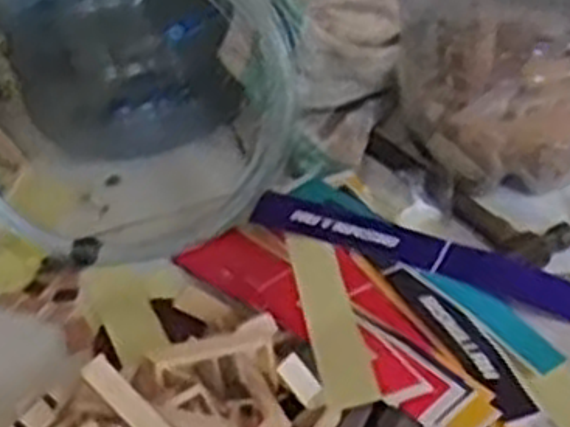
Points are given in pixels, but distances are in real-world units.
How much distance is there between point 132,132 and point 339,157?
8.78 inches

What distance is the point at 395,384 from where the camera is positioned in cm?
81.8

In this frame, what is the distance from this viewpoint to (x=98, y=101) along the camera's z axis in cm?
111.8

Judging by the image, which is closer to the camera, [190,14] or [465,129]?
[465,129]

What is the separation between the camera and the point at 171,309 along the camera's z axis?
3.110 ft

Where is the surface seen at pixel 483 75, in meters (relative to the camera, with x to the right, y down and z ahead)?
(0.181, -0.127, 0.950)

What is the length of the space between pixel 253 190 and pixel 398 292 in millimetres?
204

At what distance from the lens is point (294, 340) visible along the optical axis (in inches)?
34.61

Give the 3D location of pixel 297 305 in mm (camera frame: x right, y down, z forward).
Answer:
(12, 77, 913)

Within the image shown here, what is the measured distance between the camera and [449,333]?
86.5 centimetres

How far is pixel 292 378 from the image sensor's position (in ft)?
2.62

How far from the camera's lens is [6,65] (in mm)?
1222

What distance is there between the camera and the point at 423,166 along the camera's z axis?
106.3 cm

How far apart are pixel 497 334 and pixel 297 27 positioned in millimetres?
344

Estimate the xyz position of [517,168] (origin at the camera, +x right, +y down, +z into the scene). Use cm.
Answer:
(22.0, -4.2, 98.2)

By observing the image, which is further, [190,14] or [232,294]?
[190,14]

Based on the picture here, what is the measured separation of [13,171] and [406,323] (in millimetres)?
511

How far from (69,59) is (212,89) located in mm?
150

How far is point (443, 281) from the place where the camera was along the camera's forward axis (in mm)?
917

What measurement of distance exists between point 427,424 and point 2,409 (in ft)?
1.18
